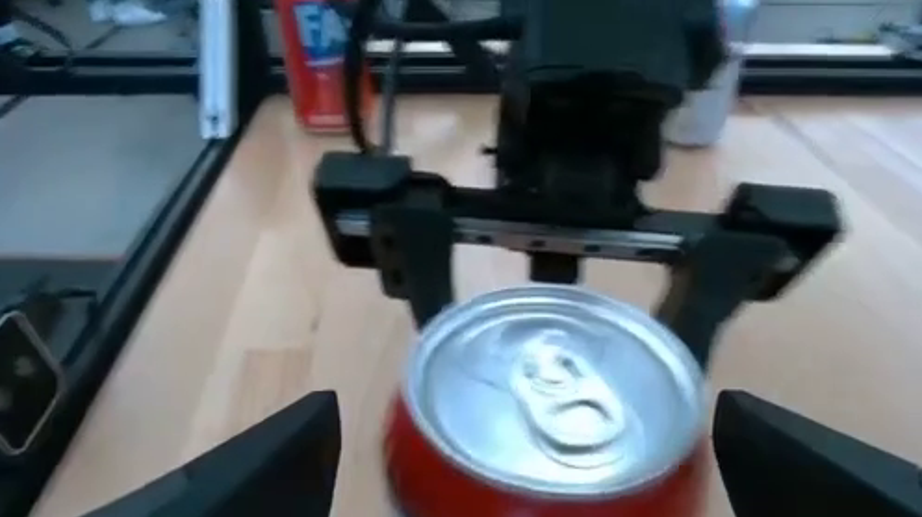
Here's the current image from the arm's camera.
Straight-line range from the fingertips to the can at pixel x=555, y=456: 0.015 m.
